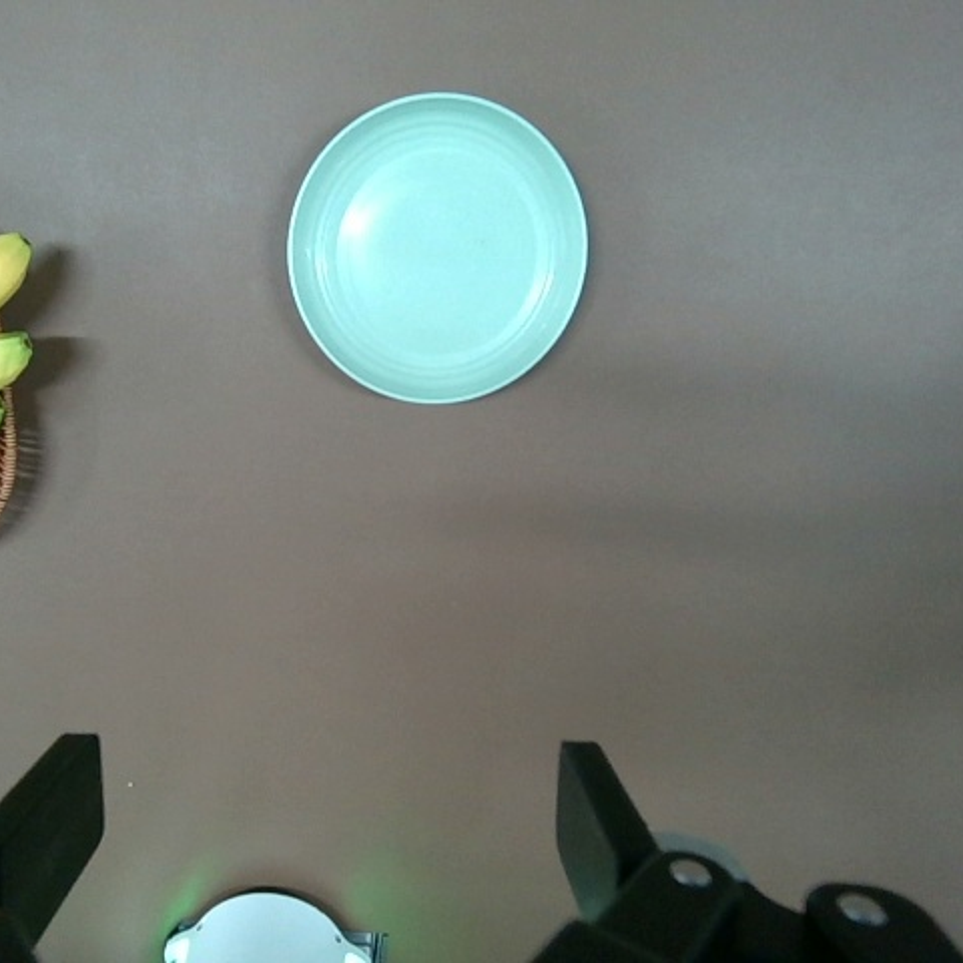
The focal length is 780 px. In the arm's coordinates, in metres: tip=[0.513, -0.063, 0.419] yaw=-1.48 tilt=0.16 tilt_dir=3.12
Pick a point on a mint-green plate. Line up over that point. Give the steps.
Mint-green plate: at (438, 231)
Spot straight below the gripper: (375, 432)
Offset right in the picture ≈ 0.046 m
Offset up in the picture ≈ 0.140 m
Picture right, in the arm's axes = (cos(yaw), sin(yaw)) = (cos(-1.48), sin(-1.48)) = (0.091, -0.996)
Picture up, in the arm's axes = (-sin(yaw), cos(yaw)) = (0.996, 0.091)
Move = offset right × picture right + offset up × picture up = 0.046 × (0.091, -0.996) + 0.140 × (0.996, 0.091) = (0.144, -0.033) m
Target = tip + move = (0.513, -0.063) + (0.144, -0.033) = (0.657, -0.096) m
Length of the move = √(0.144² + (-0.033)²) = 0.148 m
Lined up before moving (within 0.02 m)? 0.148 ≥ 0.02, so no
